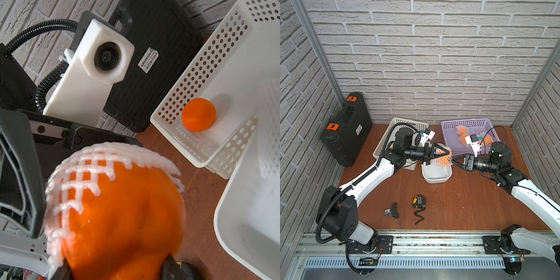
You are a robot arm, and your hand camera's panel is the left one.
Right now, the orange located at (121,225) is 0.023 m from the gripper tips.
